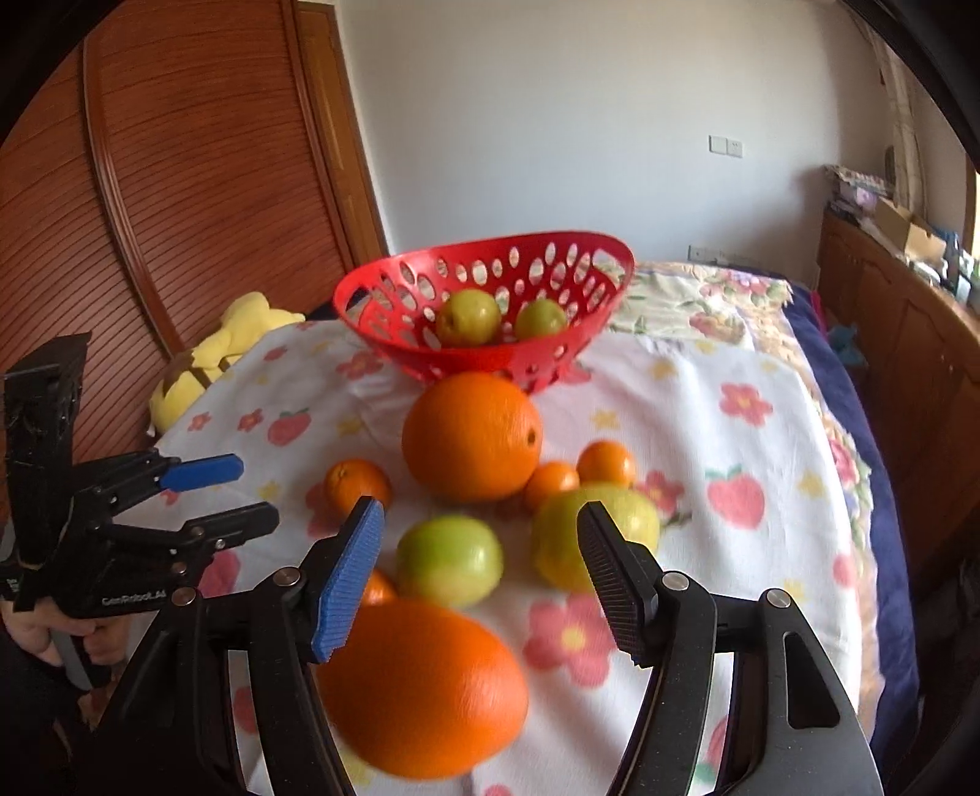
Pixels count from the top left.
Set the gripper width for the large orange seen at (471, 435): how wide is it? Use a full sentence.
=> To fit around the large orange seen at (471, 435), the fingers should spread 8.1 cm.
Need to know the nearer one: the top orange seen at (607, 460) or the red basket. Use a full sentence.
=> The top orange seen at (607, 460) and the red basket differ in depth, and the closer of them is the top orange.
